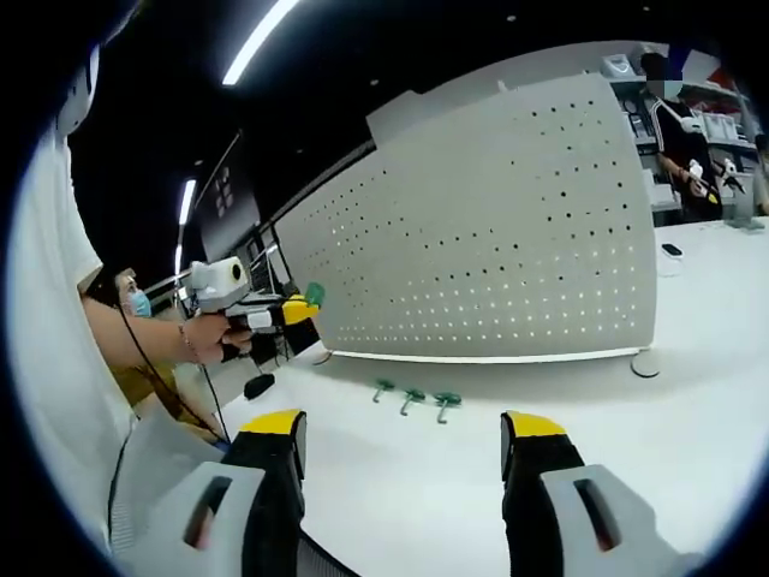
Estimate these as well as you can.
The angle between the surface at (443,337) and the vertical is 0°.
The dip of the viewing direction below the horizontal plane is 11°.
